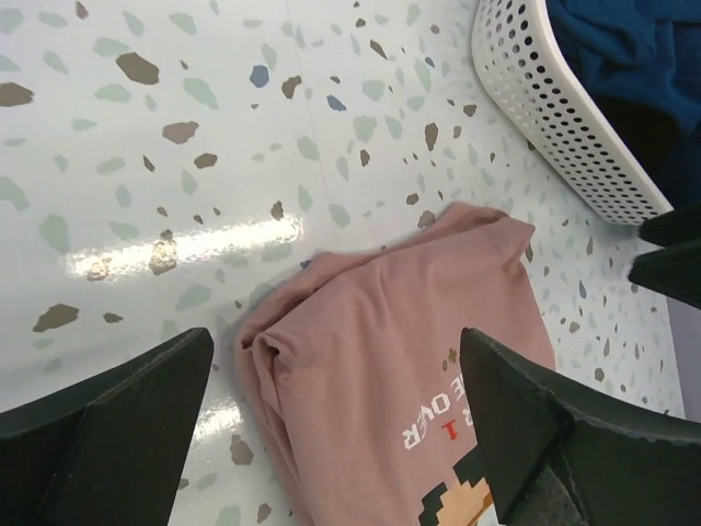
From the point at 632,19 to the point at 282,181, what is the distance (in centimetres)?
33.1

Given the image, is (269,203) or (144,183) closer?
(144,183)

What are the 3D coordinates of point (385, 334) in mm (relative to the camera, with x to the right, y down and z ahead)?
(17, 42, 265)

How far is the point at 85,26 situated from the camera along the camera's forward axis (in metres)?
0.220

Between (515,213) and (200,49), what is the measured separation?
30.1 cm

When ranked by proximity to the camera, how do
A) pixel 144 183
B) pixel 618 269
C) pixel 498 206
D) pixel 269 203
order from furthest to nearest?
1. pixel 618 269
2. pixel 498 206
3. pixel 269 203
4. pixel 144 183

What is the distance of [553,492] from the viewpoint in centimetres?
8.0

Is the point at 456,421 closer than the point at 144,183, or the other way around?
the point at 144,183

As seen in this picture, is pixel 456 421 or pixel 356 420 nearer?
pixel 356 420

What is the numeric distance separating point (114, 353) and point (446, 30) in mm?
357

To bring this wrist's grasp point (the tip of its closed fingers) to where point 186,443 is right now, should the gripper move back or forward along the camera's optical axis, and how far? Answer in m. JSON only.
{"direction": "back", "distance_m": 0.023}

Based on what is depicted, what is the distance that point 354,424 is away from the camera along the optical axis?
0.812 ft

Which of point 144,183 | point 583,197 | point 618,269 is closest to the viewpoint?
point 144,183

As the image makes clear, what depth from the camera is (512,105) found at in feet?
1.251

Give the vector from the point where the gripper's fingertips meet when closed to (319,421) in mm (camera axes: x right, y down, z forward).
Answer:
(-13, 61, 86)

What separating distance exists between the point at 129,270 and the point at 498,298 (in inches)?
10.11

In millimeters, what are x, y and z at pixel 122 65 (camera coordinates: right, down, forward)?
(-127, -109, 228)

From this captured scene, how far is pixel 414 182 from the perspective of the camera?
0.340m

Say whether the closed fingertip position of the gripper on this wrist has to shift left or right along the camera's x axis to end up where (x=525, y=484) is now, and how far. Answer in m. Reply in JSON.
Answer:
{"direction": "right", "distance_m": 0.045}

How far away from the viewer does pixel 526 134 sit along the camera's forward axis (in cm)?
40.8

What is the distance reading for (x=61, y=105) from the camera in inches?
8.34

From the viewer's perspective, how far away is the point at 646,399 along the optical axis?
1.763 feet

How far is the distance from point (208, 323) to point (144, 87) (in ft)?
0.447

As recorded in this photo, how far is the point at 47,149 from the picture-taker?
0.207 meters

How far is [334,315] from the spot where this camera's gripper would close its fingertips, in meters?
0.098

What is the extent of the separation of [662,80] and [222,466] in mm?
455

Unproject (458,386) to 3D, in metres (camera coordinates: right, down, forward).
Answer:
(0.071, 0.084, 0.300)
